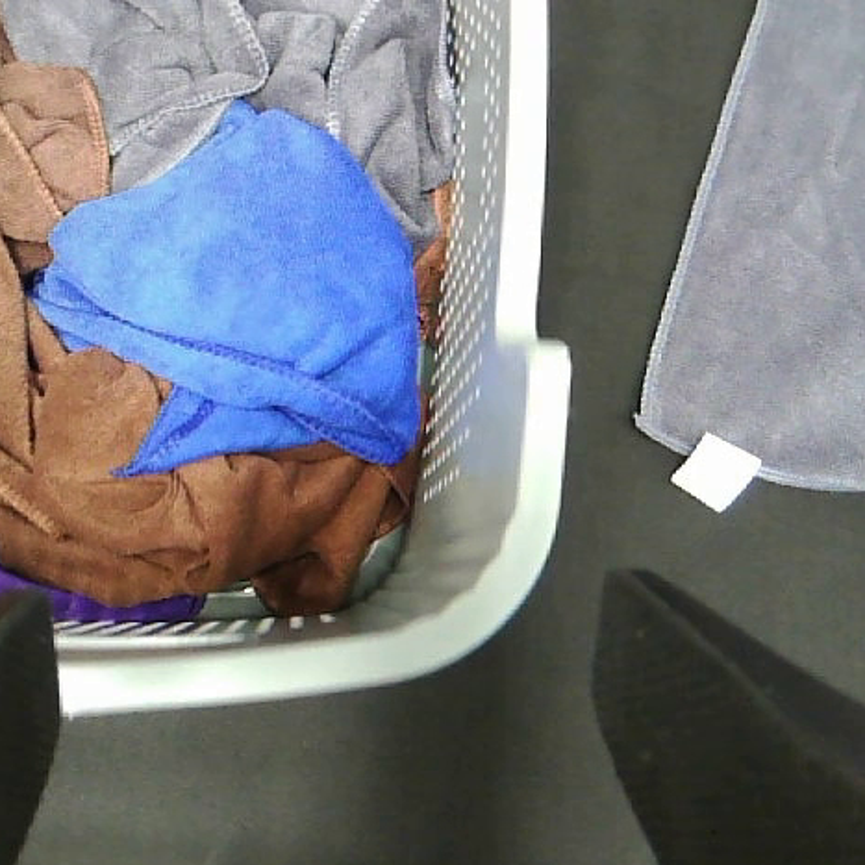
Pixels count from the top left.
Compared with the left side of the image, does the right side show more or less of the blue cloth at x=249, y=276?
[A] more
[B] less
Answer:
B
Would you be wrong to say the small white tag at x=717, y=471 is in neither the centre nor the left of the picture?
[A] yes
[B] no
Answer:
B
